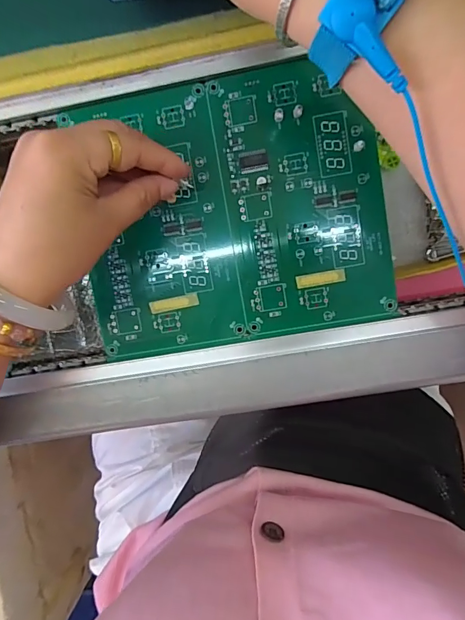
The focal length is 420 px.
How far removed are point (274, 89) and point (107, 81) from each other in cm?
10.7

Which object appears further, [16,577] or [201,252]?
[16,577]

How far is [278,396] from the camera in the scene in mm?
278

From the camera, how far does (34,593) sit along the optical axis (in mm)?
656

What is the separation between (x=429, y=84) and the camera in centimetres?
16.0

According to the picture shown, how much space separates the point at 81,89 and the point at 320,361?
0.234 m

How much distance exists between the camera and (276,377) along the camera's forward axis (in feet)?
0.911

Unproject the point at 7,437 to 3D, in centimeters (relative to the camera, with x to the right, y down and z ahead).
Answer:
(-15.7, 8.9, 29.3)

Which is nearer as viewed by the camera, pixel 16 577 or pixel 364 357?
pixel 364 357

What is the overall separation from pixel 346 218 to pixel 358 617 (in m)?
0.223

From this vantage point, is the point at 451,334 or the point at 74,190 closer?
the point at 74,190

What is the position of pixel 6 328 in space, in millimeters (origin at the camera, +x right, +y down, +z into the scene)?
(-111, 9, 205)

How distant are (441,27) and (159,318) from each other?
217 mm

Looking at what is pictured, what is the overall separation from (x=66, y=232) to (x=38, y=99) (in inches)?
5.18

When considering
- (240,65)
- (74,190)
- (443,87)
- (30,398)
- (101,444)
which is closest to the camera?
(443,87)

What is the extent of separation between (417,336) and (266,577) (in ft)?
0.562

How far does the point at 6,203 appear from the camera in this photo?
20.5 centimetres

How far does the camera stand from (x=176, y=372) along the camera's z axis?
28.5 centimetres

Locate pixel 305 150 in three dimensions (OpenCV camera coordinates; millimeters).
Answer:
(47, -103, 271)

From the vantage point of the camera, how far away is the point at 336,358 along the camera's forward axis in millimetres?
274

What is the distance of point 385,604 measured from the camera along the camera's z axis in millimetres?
208

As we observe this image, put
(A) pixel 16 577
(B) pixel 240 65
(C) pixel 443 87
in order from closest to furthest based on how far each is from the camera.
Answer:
(C) pixel 443 87 → (B) pixel 240 65 → (A) pixel 16 577

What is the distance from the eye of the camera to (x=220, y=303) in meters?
0.288
